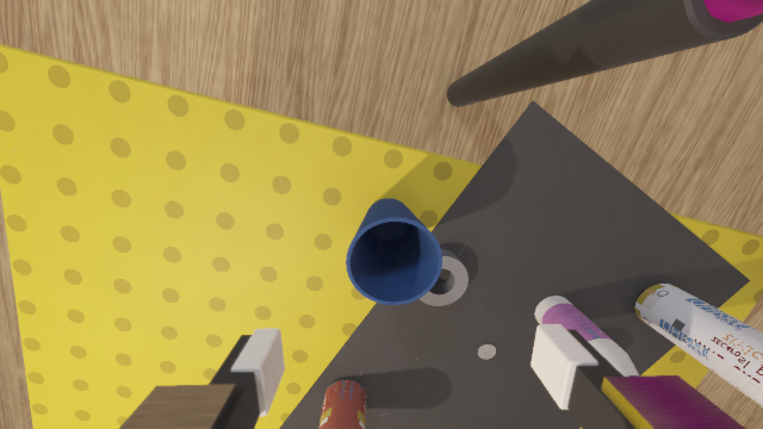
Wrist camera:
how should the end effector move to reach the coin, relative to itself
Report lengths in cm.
right 12.6 / down 17.8 / forward 20.2
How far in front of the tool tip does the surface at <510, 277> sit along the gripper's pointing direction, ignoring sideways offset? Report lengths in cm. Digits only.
20.1
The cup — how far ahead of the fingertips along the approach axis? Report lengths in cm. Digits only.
16.7
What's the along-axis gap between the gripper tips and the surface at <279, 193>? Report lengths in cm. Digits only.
20.1
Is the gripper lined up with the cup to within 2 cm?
nope
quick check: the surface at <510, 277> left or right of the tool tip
right
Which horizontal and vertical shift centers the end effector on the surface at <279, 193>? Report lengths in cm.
left 11.3 / up 2.3
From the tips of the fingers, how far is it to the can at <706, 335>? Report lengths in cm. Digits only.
33.9
